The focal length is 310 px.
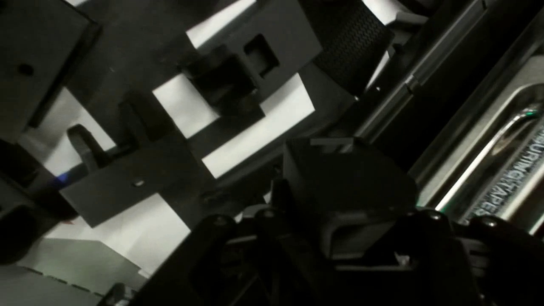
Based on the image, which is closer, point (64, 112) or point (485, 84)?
point (64, 112)

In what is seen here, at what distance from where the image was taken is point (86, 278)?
0.244 metres

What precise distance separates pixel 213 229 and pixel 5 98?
0.441 ft

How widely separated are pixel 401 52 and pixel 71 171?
0.274 meters

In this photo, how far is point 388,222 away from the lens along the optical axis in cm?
11.1

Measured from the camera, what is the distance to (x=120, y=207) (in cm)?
20.0

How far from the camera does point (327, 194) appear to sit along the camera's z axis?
115 mm

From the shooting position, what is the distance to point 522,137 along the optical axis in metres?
0.196

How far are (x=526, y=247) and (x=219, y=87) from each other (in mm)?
183

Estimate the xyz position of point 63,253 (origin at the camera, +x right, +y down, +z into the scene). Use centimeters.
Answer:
(-15.6, 7.3, 23.2)

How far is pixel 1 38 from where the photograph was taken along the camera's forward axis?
149 mm

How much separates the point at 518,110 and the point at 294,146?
0.167 meters

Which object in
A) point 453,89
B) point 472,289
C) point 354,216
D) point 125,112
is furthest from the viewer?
point 453,89

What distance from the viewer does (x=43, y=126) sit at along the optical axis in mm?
199

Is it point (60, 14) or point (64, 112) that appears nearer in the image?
point (60, 14)

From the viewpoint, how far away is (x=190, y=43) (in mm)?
216

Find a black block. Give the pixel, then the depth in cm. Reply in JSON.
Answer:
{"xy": [350, 178], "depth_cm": 12.5}

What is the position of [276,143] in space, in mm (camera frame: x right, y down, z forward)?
(2, -10, 270)
